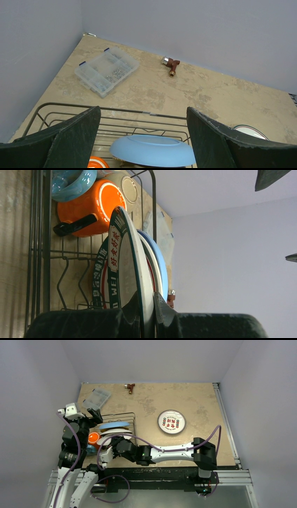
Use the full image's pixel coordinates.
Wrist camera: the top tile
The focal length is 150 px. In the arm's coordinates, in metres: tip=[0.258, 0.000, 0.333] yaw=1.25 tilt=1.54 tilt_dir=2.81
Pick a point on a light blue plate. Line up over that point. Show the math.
Light blue plate: at (152, 150)
Spot straight below the gripper: (122, 156)
Error right in the image: about 0.051 m
Error up in the image: about 0.008 m
Image right, in the arm's axes = (cos(yaw), sin(yaw)) = (cos(1.25), sin(1.25)) = (0.315, 0.949)
Image up, in the arm's axes = (-sin(yaw), cos(yaw)) = (-0.949, 0.315)
Move = error right * image right + error up * image up = 0.051 * (0.315, 0.949) + 0.008 * (-0.949, 0.315) = (0.008, 0.051) m
New position = tip + move = (0.258, 0.000) + (0.008, 0.051) = (0.266, 0.051) m
Distance to move = sqrt(0.008^2 + 0.051^2) = 0.052 m
Already lined up (within 0.02 m)? 0.052 >= 0.02, so no
